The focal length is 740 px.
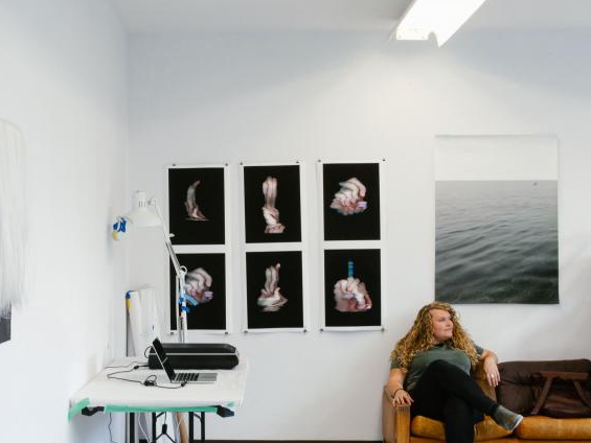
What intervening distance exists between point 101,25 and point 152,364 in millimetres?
1829

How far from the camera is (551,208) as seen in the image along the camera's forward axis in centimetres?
489

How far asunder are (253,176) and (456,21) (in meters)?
1.58

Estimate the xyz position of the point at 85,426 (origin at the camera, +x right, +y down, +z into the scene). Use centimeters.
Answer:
(-101, 98, 342)

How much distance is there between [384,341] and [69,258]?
238 cm

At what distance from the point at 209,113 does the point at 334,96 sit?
0.81 metres

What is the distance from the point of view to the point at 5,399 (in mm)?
2286

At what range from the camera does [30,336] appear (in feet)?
8.44

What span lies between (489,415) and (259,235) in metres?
1.74

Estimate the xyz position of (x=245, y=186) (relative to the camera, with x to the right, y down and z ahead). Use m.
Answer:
(-0.33, -0.23, 4.77)

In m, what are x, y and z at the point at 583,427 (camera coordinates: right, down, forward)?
(1.61, 1.16, 4.26)

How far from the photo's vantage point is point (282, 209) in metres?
4.79

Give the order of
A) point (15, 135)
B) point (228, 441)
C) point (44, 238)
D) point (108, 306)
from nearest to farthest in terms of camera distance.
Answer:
point (15, 135) < point (44, 238) < point (108, 306) < point (228, 441)

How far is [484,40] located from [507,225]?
1202 mm

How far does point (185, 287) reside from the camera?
4694 mm

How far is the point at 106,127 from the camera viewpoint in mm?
4016

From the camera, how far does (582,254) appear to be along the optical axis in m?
4.91

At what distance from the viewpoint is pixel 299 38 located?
190 inches

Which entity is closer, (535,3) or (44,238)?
(44,238)

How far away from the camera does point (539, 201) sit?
488 centimetres

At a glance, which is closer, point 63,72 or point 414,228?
point 63,72

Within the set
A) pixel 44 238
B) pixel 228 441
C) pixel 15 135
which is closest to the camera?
pixel 15 135

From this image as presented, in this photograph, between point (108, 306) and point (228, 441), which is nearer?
point (108, 306)
